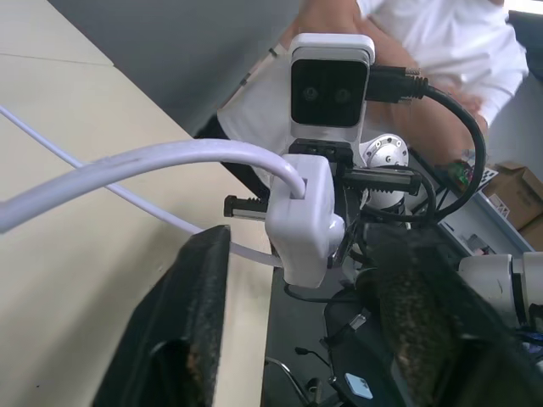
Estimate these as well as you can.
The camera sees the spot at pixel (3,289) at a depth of 19 cm.
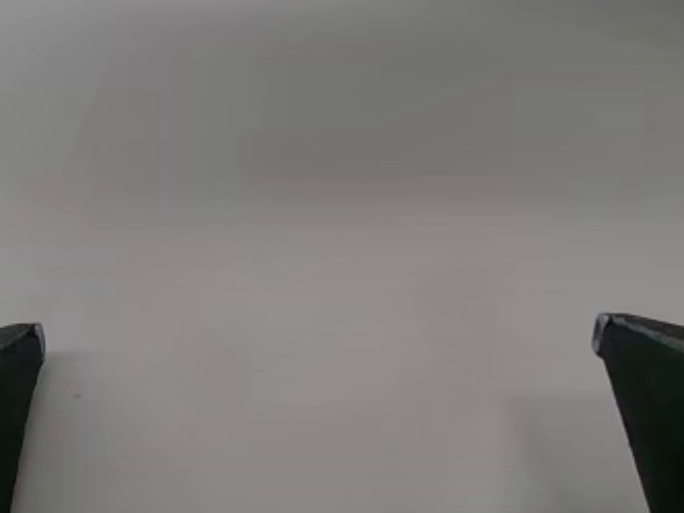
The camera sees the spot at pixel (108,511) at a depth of 9 cm.
